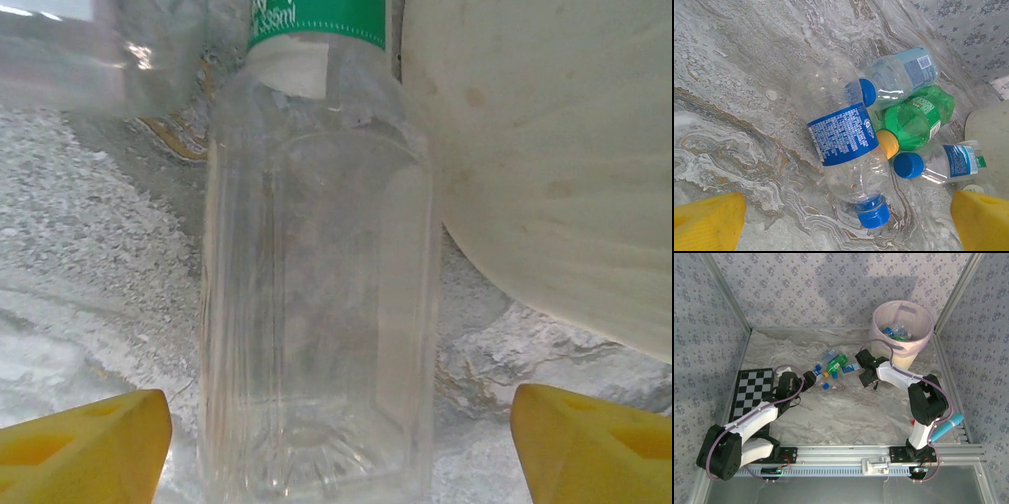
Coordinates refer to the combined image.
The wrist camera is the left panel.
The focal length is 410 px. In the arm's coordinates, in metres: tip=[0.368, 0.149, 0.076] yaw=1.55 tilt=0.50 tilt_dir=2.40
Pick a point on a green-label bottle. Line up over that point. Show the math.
Green-label bottle: at (320, 315)
Going straight down, the gripper lands at: (286, 340)
Gap right in the picture ≈ 0.012 m
Gap up in the picture ≈ 0.009 m
Picture right, in the arm's axes = (cos(yaw), sin(yaw)) = (cos(1.55), sin(1.55)) = (0.021, 1.000)
Picture up, in the arm's axes = (-sin(yaw), cos(yaw)) = (-1.000, 0.021)
Move = gap right * picture right + gap up * picture up = 0.012 * (0.021, 1.000) + 0.009 * (-1.000, 0.021) = (-0.009, 0.012) m
Goal = tip + move = (0.368, 0.149) + (-0.009, 0.012) = (0.359, 0.161) m
Distance to move = sqrt((-0.009)^2 + 0.012^2) = 0.015 m
Lined up to begin with (within 0.02 m)? 0.015 < 0.02, so yes
